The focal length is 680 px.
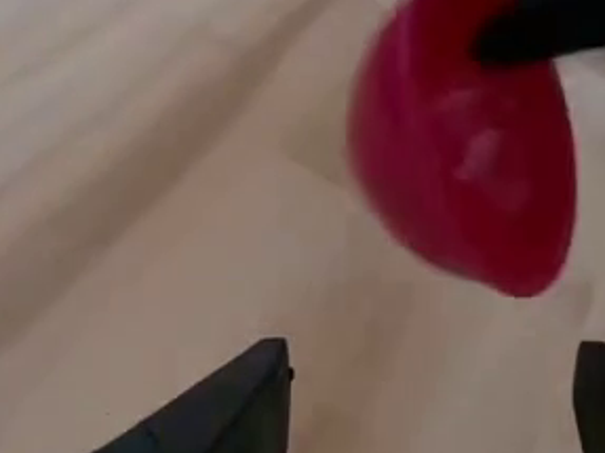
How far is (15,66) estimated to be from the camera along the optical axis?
0.343 meters

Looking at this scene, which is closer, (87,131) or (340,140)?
(87,131)

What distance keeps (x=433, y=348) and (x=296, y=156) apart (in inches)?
4.71

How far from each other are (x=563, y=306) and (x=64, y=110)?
262 mm

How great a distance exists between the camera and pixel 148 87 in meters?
0.356

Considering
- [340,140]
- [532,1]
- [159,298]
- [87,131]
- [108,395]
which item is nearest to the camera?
[532,1]

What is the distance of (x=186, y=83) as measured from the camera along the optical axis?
0.364m

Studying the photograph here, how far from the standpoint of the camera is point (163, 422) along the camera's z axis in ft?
0.260

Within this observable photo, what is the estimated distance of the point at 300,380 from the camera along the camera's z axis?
0.923 feet

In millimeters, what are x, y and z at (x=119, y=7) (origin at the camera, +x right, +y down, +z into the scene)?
(-96, -116, 383)

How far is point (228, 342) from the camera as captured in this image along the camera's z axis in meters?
0.285

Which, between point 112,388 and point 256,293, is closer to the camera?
point 112,388

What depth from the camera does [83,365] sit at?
26.6 cm

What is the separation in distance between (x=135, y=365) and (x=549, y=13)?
20.1cm

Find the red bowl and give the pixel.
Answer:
[466,127]

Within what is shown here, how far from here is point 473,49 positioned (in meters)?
0.245

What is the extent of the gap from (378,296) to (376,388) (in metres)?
0.047

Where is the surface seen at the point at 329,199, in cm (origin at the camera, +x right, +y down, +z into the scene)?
(1.4, -1.3, 34.2)
